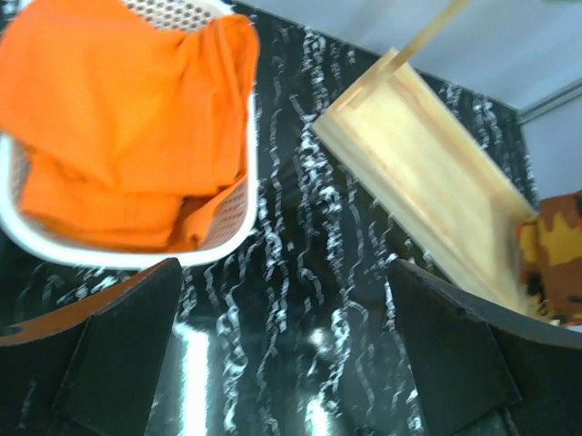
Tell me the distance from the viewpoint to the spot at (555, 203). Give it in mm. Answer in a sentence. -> Its depth is about 606mm.
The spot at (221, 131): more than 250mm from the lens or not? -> yes
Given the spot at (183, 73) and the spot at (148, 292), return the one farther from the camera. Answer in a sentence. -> The spot at (183, 73) sits farther back.
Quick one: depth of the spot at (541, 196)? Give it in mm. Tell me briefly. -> Around 823mm.
